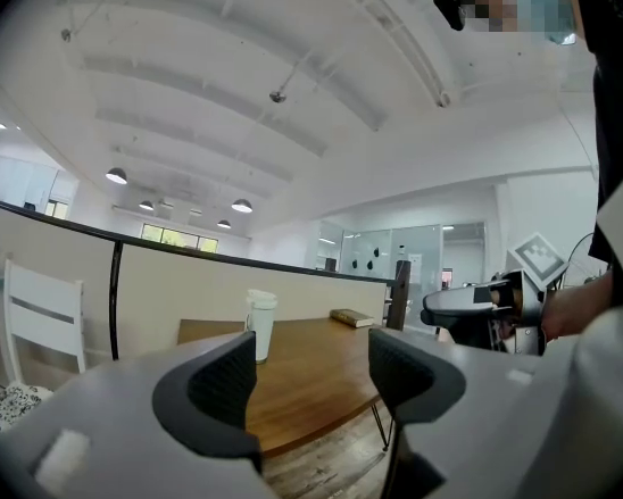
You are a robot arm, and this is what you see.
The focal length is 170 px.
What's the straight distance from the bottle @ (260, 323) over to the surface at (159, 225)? The distance is about 630.3 cm.
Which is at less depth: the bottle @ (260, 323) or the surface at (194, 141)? The bottle @ (260, 323), by the look of it.
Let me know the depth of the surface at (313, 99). Estimated at 228.3 cm.
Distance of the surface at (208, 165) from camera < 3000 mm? no
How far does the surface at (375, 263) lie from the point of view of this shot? Approximately 439.9 cm.
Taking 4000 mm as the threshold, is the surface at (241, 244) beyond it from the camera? yes
